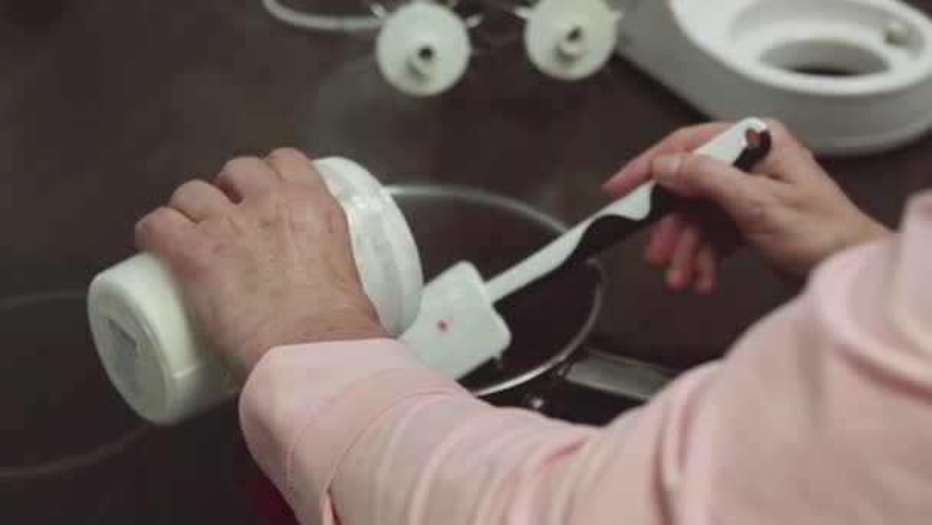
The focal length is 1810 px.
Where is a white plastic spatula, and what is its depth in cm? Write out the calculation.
Position in the image: (474, 300)
Edge pixels: (416, 349), (765, 125)
Size in the image = √((765 − 416)² + (349 − 125)²) = 415 px
Actual size ≈ 25.4 cm
Distance from the camera = focal length × actual size ÷ size in the image = 1810 × 25.4 ÷ 415 = 110.8 cm
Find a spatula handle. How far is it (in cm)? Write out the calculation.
Position in the image: (629, 211)
Edge pixels: (491, 297), (767, 131)
Size in the image = √((767 − 491)² + (297 − 131)²) = 322 px
Actual size ≈ 18.7 cm
Distance from the camera = focal length × actual size ÷ size in the image = 1810 × 18.7 ÷ 322 = 105.1 cm
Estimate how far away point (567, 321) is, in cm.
115.7
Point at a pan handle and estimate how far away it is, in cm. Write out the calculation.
Position in the image: (598, 384)
Edge pixels: (520, 402), (676, 372)
Size in the image = √((676 − 520)² + (402 − 372)²) = 159 px
Actual size ≈ 9.7 cm
Distance from the camera = focal length × actual size ÷ size in the image = 1810 × 9.7 ÷ 159 = 110.4 cm
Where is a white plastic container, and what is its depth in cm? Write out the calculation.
Position in the image: (177, 346)
Edge pixels: (106, 364), (410, 232)
Size in the image = √((410 − 106)² + (364 − 232)²) = 331 px
Actual size ≈ 17.3 cm
Distance from the camera = focal length × actual size ÷ size in the image = 1810 × 17.3 ÷ 331 = 94.6 cm
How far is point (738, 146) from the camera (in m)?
1.039
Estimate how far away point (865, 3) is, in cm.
136.4
